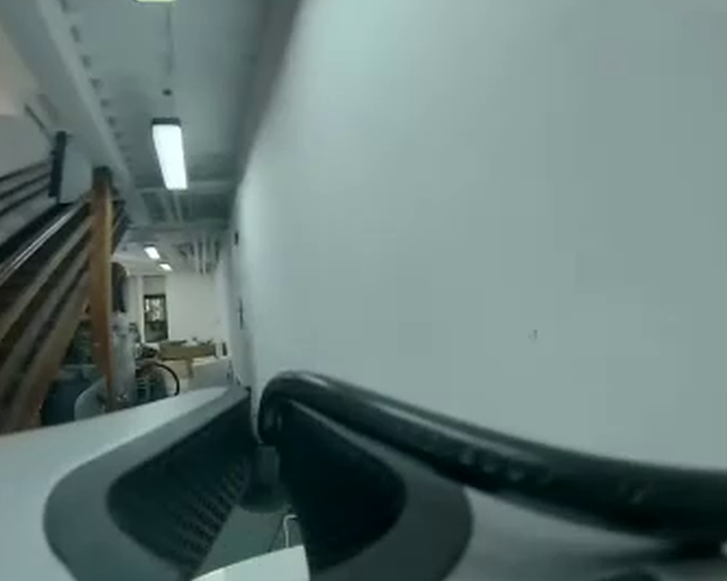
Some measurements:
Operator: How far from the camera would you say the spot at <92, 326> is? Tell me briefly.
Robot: Somewhere near 2.02m.
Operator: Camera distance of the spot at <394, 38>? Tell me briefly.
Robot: 0.59m.
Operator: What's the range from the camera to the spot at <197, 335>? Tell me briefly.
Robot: Somewhere near 4.36m.
